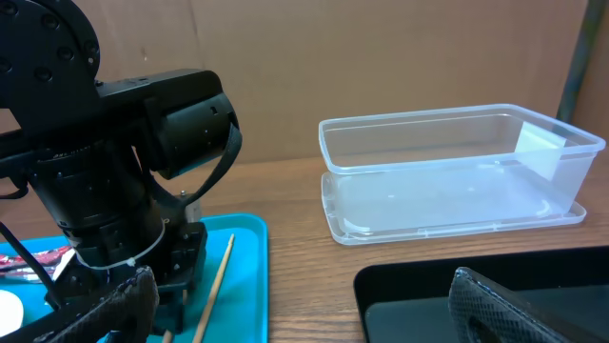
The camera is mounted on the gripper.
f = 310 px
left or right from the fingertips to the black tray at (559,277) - Right
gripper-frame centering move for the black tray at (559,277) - Right by 0.25 meters, down by 0.15 meters
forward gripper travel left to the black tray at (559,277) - 0.16 meters
